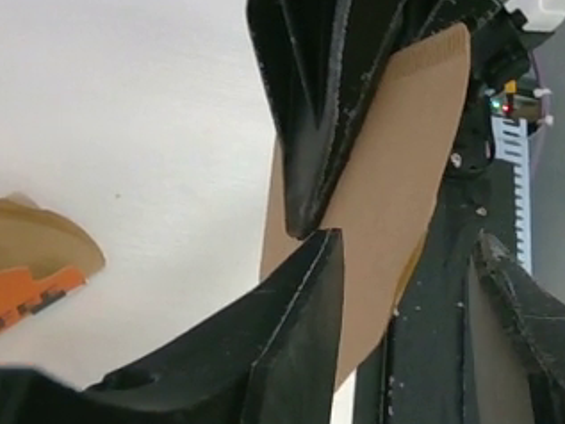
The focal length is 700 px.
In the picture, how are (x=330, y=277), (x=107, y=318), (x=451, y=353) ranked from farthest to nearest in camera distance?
(x=451, y=353)
(x=107, y=318)
(x=330, y=277)

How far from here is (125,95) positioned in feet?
1.92

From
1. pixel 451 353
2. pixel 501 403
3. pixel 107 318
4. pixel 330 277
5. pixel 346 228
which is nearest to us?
pixel 501 403

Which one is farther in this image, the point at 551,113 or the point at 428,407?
the point at 551,113

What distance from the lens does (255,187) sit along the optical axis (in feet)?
1.91

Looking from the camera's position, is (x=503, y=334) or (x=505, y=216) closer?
(x=503, y=334)

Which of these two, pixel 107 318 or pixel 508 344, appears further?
pixel 107 318

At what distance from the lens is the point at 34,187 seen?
1.797ft

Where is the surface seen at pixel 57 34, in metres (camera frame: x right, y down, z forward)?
(-0.180, -0.145, 0.590)

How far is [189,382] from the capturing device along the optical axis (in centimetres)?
7.5

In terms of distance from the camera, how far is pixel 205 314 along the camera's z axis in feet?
1.78

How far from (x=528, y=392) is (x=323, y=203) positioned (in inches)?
5.53

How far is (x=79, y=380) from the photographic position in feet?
1.68

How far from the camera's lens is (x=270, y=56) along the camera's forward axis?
221mm

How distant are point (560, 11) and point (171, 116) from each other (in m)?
0.32

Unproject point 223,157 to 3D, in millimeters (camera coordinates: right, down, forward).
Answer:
(-46, -45, 585)

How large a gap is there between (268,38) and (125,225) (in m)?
0.36

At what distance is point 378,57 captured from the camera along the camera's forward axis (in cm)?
18.1

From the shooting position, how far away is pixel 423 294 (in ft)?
1.91

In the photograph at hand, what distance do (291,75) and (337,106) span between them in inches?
1.46

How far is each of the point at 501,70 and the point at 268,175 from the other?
211 mm

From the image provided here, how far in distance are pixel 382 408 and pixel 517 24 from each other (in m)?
0.32

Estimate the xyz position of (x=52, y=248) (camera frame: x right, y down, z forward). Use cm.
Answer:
(-14.7, 2.3, 48.4)
